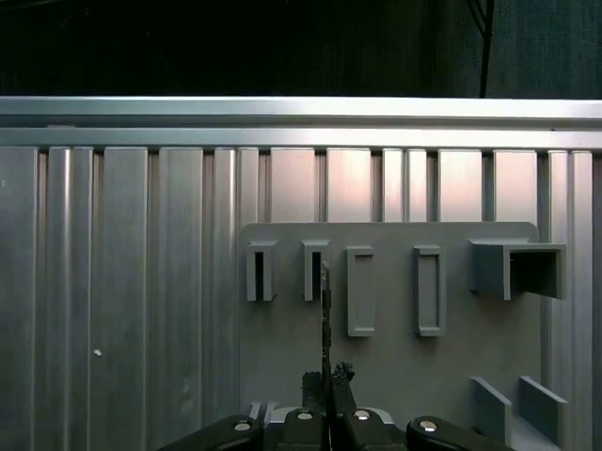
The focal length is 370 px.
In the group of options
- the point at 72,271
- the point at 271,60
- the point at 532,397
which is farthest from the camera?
the point at 271,60

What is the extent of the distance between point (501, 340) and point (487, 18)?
38.64 inches

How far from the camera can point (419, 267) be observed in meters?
0.248

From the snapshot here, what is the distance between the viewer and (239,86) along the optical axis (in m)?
1.080

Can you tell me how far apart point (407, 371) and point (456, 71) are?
3.514ft

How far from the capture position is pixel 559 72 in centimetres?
109.1

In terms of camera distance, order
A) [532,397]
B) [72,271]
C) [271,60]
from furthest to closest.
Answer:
[271,60], [72,271], [532,397]

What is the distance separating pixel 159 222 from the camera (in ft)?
0.863

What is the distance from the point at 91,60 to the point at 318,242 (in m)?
1.169

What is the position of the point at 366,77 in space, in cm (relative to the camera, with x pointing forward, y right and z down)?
(108.0, 19.4, -44.5)

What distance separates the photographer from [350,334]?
24.4 cm

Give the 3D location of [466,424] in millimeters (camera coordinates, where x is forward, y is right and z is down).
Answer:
(255, 115, 134)

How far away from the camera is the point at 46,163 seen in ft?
0.874

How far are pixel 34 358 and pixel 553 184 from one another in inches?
15.33

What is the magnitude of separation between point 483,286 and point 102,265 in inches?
10.28

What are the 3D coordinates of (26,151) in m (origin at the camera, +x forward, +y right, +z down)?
(0.262, -0.194, -0.056)

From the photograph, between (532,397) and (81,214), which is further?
(81,214)

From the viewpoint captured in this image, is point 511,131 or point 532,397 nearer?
point 532,397

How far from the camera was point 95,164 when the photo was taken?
0.266 m

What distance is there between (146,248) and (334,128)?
159mm

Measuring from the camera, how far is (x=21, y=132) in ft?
0.860

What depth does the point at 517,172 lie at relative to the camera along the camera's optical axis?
0.264 metres
